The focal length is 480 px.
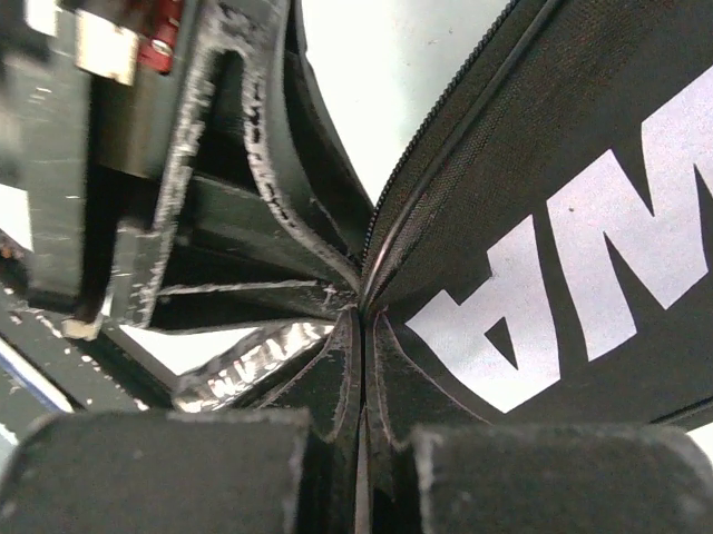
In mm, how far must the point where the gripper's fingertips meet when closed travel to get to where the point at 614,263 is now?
113

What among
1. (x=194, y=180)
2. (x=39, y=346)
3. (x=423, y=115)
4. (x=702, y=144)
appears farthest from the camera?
(x=39, y=346)

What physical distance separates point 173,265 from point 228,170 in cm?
3.7

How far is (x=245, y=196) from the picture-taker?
0.109 meters

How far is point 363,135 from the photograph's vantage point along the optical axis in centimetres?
22.0

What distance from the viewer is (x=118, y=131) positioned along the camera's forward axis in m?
0.090

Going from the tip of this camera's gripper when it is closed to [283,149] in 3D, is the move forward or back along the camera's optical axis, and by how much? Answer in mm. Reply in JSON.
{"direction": "back", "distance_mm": 53}

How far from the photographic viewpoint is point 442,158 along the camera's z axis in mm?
130

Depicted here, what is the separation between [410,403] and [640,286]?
15.4 centimetres

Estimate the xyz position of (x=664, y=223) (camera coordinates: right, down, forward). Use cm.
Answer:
(11.9, -1.7, 18.2)

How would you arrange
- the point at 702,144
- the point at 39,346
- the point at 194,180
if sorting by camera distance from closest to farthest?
1. the point at 194,180
2. the point at 702,144
3. the point at 39,346

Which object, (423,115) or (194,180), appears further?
(423,115)

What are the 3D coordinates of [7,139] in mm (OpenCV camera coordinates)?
(-66, -24, 91)

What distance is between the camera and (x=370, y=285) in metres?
0.142

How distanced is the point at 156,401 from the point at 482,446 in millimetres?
331

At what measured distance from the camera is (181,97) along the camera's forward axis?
8.1 centimetres

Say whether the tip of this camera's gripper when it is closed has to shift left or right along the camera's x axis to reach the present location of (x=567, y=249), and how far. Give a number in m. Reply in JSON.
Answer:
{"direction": "right", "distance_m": 0.085}

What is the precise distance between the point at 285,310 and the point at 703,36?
0.170m

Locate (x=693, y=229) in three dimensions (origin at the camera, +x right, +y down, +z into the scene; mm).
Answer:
(129, -14, 179)

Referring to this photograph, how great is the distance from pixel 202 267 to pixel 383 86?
4.97 inches

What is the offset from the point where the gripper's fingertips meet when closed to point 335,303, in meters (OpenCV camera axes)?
(-0.009, -0.005, 0.006)

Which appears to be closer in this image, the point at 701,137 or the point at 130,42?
the point at 130,42

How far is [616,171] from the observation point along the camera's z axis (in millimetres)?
182

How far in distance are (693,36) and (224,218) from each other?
16.9 cm

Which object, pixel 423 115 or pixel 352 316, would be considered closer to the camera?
pixel 352 316

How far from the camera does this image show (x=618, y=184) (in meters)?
0.183

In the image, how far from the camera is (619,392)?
0.204 meters
